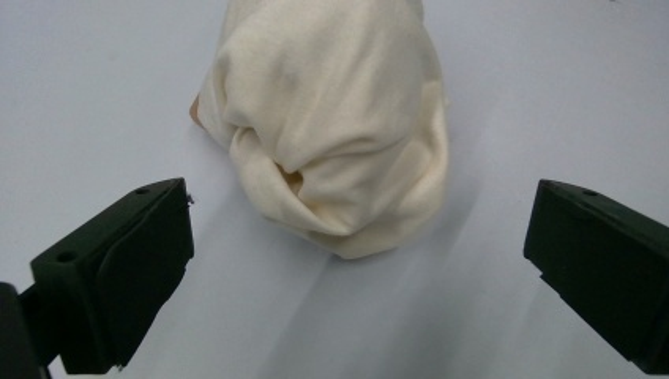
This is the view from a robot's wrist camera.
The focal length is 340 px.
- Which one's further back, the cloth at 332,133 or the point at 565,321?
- the point at 565,321
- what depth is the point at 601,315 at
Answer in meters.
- approx. 0.063m
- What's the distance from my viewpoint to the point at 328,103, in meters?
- approx. 0.089m
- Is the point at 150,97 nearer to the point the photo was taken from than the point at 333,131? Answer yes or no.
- no
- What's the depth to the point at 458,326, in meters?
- approx. 0.121m
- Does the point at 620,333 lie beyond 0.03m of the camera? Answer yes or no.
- yes
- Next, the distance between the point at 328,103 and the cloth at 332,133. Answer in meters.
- approx. 0.008m
